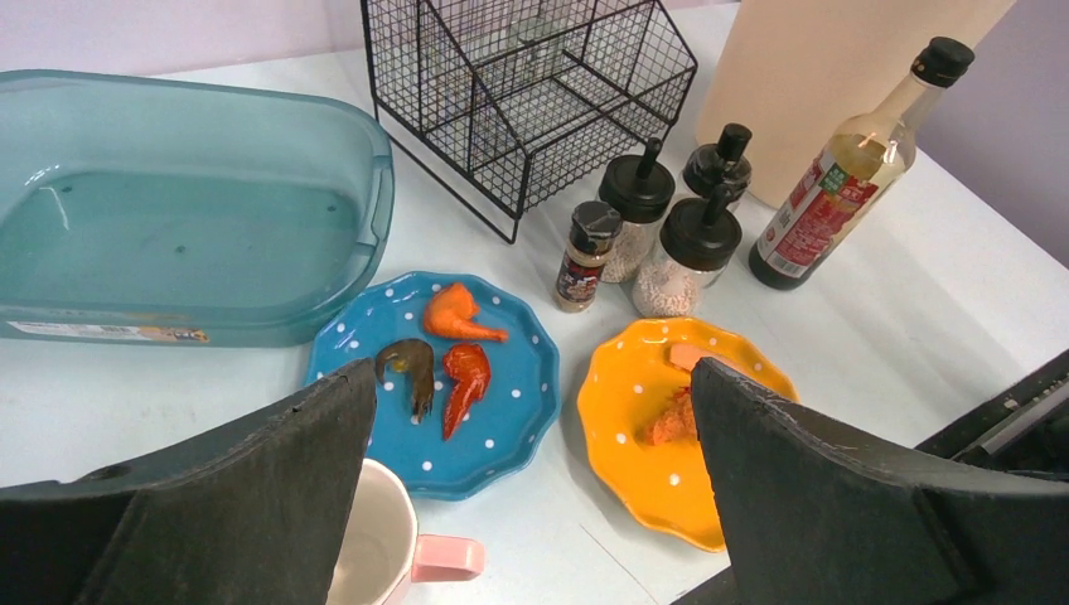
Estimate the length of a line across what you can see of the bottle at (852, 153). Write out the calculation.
True size ≈ 6.2 cm
Opposite edges: (832, 135), (889, 187)
Apparent size = √((889 - 832)² + (187 - 135)²) = 77 px
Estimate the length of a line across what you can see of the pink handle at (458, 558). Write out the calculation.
True size ≈ 3.7 cm
Opposite edges: (415, 558), (484, 558)
Apparent size = 484 - 415 = 69 px
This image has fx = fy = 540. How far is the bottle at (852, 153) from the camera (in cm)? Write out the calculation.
Depth = focal length · true size / apparent size = 540 · 6.2 / 77 = 43.5 cm
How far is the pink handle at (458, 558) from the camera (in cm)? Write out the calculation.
Depth = focal length · true size / apparent size = 540 · 3.7 / 69 = 29.0 cm
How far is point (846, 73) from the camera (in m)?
0.490
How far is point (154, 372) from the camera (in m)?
0.416
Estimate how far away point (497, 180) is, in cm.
58.9
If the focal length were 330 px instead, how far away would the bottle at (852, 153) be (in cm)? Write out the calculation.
Depth = focal length · true size / apparent size = 330 · 6.2 / 77 = 26.6 cm
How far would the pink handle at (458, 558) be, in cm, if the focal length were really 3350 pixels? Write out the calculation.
Depth = focal length · true size / apparent size = 3350 · 3.7 / 69 = 179.6 cm
